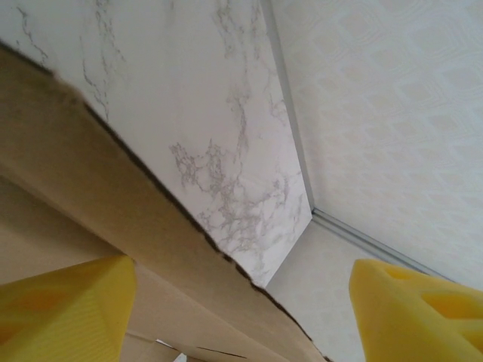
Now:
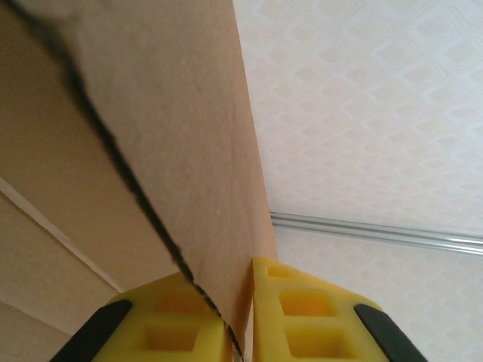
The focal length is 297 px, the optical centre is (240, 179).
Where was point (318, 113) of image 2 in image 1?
[385, 144]
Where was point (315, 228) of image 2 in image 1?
[358, 243]
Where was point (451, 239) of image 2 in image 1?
out of view
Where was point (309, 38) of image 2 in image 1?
[391, 67]
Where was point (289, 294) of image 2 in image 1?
on the gripper
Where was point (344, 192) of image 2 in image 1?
[397, 225]
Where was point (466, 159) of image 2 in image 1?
out of view
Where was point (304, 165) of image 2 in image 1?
[360, 185]
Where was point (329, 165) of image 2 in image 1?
[386, 195]
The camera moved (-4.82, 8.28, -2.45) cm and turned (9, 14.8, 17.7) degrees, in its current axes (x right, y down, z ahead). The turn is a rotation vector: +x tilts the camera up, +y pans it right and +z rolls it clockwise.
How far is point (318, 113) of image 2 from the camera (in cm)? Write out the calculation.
In image 1: (385, 144)
Lens distortion: small
Without the rotation = (385, 144) rotated by (-9, -14.8, -17.7) degrees = (290, 164)
Shift in y = 164 - 113 = 51 px
Pixels from centre = 164 - 179 = -15 px
Depth = (focal length · move down - pixels from centre · move ahead) / shift = (297 · 8.28 - (-15) · (-2.45)) / 51 = (2459.16 - 36.75) / 51 = 2422.41 / 51 = 47.5 cm
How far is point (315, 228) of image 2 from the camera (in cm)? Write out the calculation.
In image 1: (358, 243)
Lens distortion: small
Without the rotation = (358, 243) rotated by (-9, -14.8, -17.7) degrees = (299, 260)
Shift in y = 260 - 228 = 32 px
Pixels from centre = 260 - 179 = 81 px
Depth = (focal length · move down - pixels from centre · move ahead) / shift = (297 · 8.28 - 81 · (-2.45)) / 32 = (2459.16 - (-198.45)) / 32 = 2657.61 / 32 = 83.1 cm
